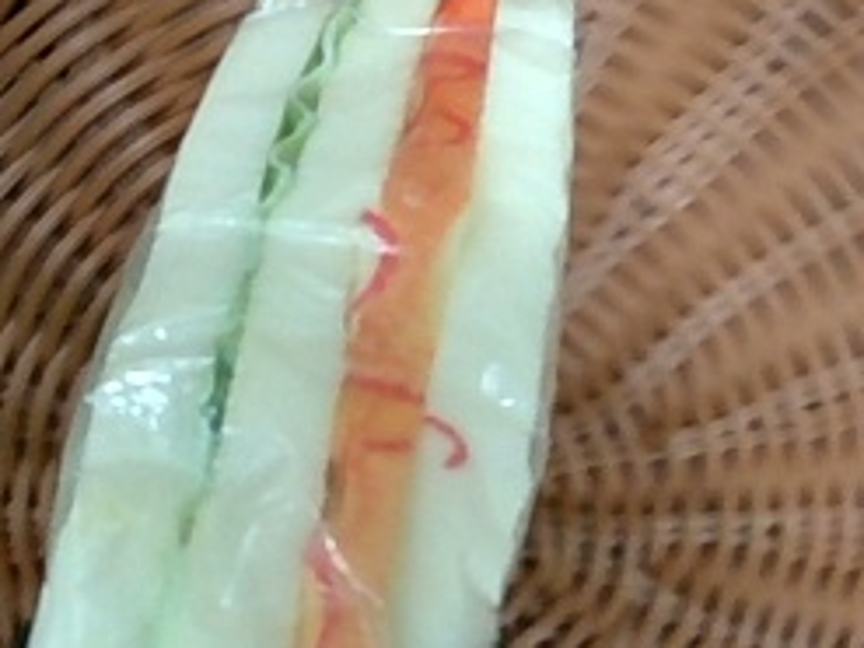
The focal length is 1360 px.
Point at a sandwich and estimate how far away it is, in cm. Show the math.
Location: (309, 516)
Edge pixels: (61, 474), (513, 565)
Apparent size = √((513 − 61)² + (565 − 474)²) = 461 px
Actual size ≈ 4.9 cm
Distance from the camera = focal length × actual size ÷ apparent size = 1360 × 4.9 ÷ 461 = 14.5 cm
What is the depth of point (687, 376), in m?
0.226
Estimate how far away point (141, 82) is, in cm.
22.2
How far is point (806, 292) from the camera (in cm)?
22.2
